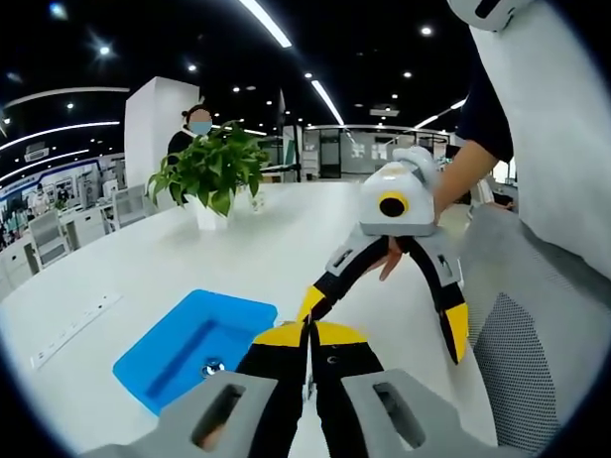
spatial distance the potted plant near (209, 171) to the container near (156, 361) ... 49.0cm
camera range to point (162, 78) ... 202.4cm
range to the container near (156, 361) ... 15.1cm
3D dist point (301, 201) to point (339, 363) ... 95.3cm
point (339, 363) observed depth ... 6.5cm
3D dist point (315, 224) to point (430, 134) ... 605.2cm
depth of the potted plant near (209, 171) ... 52.3cm
